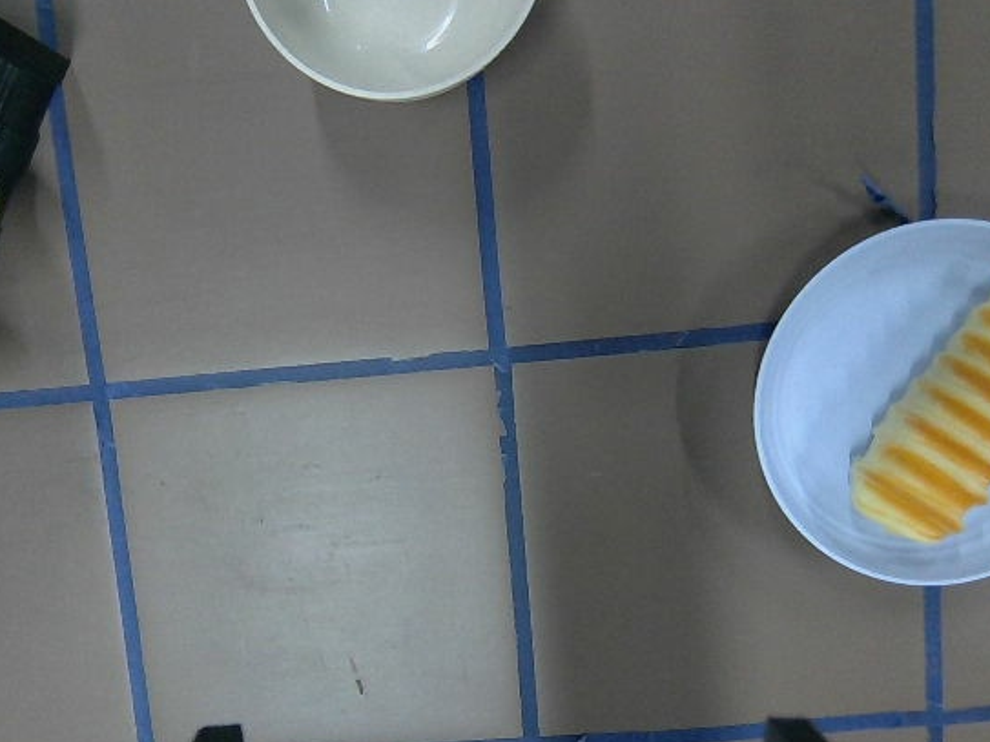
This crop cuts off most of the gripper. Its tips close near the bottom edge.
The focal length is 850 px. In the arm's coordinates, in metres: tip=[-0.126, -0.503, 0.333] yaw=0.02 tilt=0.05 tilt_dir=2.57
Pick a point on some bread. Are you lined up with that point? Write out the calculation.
Bread: at (941, 445)
Where the gripper would land: (484, 483)
Gap right in the picture ~ 0.239 m
Gap up in the picture ~ 0.022 m
Picture right, in the arm's axes = (cos(yaw), sin(yaw)) = (cos(0.02), sin(0.02)) = (1.000, 0.020)
Picture up, in the arm's axes = (-sin(yaw), cos(yaw)) = (-0.020, 1.000)
Move = gap right * picture right + gap up * picture up = 0.239 * (1.000, 0.020) + 0.022 * (-0.020, 1.000) = (0.239, 0.027) m
Goal = tip + move = (-0.126, -0.503) + (0.239, 0.027) = (0.113, -0.476) m
Distance to move = sqrt(0.239**2 + 0.027**2) = 0.241 m
Lined up (within 0.02 m)? 0.241 >= 0.02, so no
